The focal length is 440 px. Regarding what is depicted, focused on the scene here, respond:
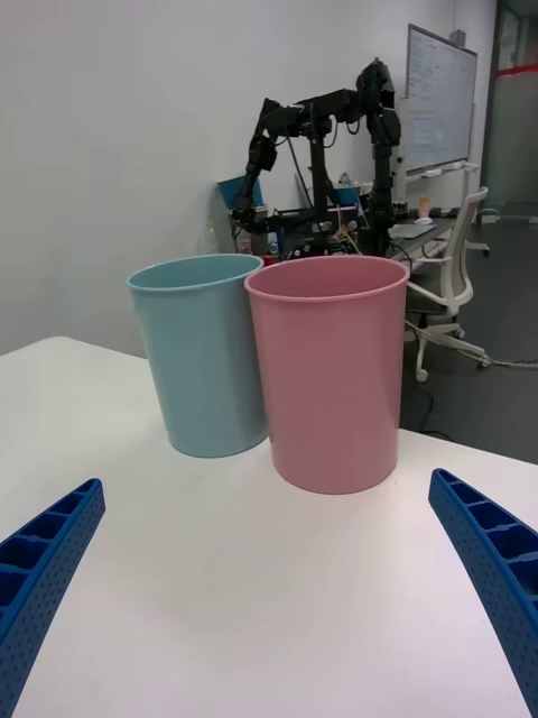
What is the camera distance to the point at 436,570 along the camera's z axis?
0.37m

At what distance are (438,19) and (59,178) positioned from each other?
4.04 metres

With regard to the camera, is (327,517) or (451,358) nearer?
(327,517)

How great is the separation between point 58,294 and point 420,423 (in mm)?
1585

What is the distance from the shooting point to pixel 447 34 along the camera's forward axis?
405.1cm

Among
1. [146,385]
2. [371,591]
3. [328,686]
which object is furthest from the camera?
[146,385]

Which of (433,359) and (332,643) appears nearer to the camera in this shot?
(332,643)

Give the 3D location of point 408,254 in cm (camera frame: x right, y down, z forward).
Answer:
(67.5, -50.6, 205.1)

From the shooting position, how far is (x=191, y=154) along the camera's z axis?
191.5 centimetres

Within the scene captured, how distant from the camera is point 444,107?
3509 mm

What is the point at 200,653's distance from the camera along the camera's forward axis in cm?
32.9

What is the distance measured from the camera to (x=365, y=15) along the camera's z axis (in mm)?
2865

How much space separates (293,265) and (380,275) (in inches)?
3.94

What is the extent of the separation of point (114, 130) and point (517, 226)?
574.2 centimetres

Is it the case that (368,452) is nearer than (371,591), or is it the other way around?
(371,591)

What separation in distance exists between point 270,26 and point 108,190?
1305 millimetres

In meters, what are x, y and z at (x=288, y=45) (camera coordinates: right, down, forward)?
(0.130, -1.674, 2.295)

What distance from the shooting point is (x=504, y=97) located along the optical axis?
18.489ft

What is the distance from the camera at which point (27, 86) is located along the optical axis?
1.36 metres

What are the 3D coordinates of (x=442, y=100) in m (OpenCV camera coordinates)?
(1.409, -2.073, 3.437)

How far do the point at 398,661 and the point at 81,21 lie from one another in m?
1.90

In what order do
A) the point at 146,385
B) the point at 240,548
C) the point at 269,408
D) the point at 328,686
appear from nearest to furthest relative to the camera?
the point at 328,686
the point at 240,548
the point at 269,408
the point at 146,385

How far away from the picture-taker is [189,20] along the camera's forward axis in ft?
5.85
